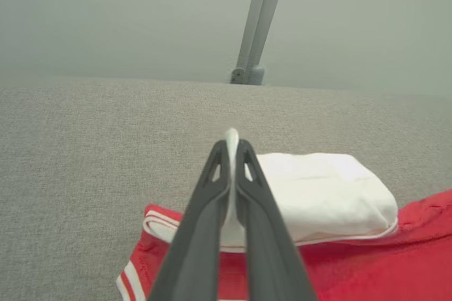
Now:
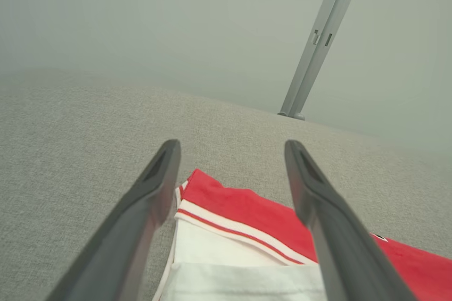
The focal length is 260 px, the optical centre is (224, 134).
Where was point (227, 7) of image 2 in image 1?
out of view
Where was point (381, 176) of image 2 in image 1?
[368, 153]
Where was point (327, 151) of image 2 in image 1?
[303, 133]
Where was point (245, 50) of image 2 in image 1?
out of view
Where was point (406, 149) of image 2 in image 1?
[381, 101]
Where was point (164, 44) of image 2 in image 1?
[74, 6]
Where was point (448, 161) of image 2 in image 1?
[422, 105]
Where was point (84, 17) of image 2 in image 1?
out of view
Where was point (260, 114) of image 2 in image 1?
[216, 94]
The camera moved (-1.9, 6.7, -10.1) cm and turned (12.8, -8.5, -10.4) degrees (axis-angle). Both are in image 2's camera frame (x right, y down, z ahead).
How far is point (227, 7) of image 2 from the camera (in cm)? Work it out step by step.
Match in image 1: out of view, so can't triangulate
Depth: about 68.7 cm
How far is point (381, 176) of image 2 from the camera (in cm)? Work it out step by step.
Match in image 1: (368, 153)
Lens distortion: small
Without the rotation = (368, 153) rotated by (-12.8, 8.5, 10.4) degrees = (421, 253)
Parallax in y = 253 - 176 = 77 px
Pixels from centre = 253 - 134 = 119 px
Depth = (focal length * move down - pixels from centre * move ahead) / parallax = (260 * 6.7 - 119 * (-10.1)) / 77 = (1742 - (-1201.9)) / 77 = 2943.9 / 77 = 38.2 cm
